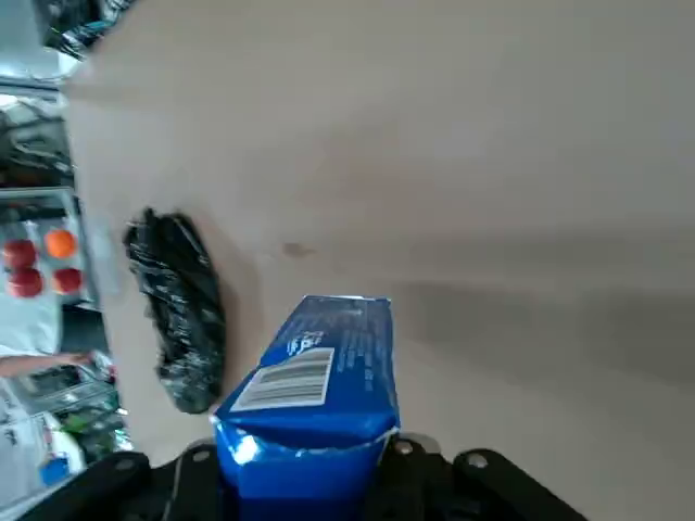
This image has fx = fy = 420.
Is the spot at (566, 105) more distant from the camera than 80 cm? Write 1 for yes and 0 for no. 0
need distance the spot at (225, 488) to the spot at (121, 351)
Reply in plain English. Estimated: 138.9 cm.
For the spot at (225, 488) and the spot at (329, 384), whose distance to the camera is larger? Reply in plain English. The spot at (329, 384), by depth.
